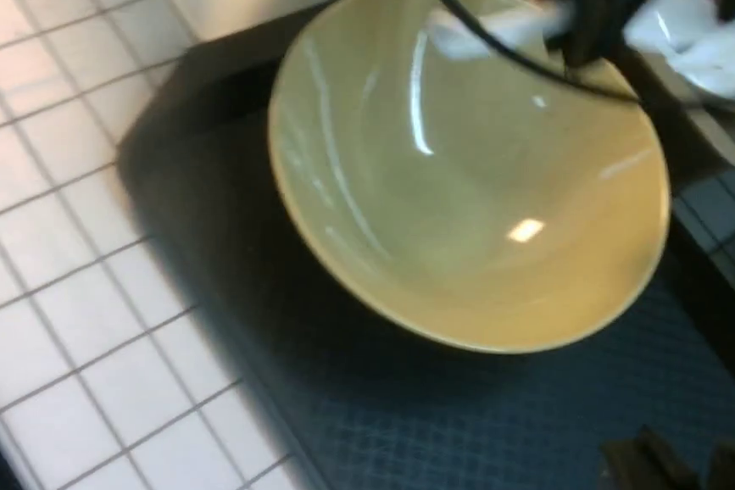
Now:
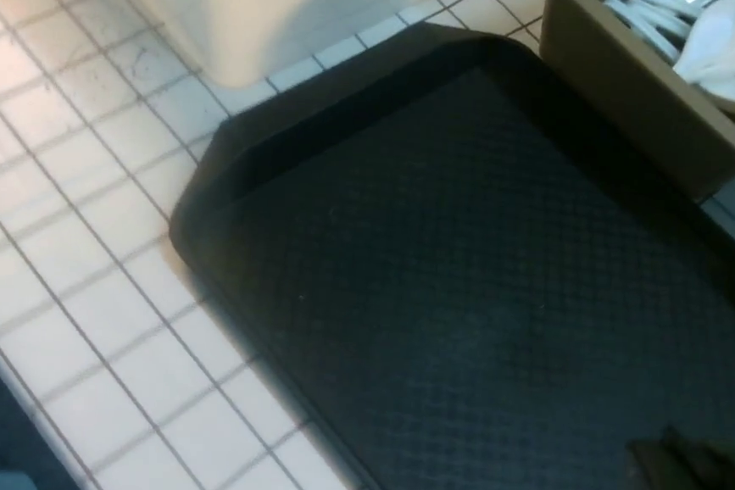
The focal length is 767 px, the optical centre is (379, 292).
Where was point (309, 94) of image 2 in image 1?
[281, 32]
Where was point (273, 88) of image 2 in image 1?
[244, 20]
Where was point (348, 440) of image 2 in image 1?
[281, 404]
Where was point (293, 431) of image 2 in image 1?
[224, 389]
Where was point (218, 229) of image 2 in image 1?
[167, 165]
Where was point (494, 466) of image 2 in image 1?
[427, 446]
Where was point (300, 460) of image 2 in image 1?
[227, 420]
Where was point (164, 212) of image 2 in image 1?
[113, 138]
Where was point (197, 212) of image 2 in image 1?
[147, 144]
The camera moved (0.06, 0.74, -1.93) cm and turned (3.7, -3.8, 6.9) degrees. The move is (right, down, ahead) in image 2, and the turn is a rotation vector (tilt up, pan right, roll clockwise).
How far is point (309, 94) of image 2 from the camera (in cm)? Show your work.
Same point in image 1: (281, 32)
Lens distortion: small
Corrected for the turn = (281, 32) rotated by (-3.7, 3.8, -6.9) degrees = (307, 98)
Parallax in y = 98 - 94 = 4 px, too small to triangulate
Depth by eye ~ 48.0 cm
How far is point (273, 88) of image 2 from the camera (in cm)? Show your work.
Same point in image 1: (244, 20)
Lens distortion: small
Corrected for the turn = (244, 20) rotated by (-3.7, 3.8, -6.9) degrees = (270, 91)
Parallax in x = 270 - 273 = -3 px, too small to triangulate
Depth by eye ~ 51.6 cm
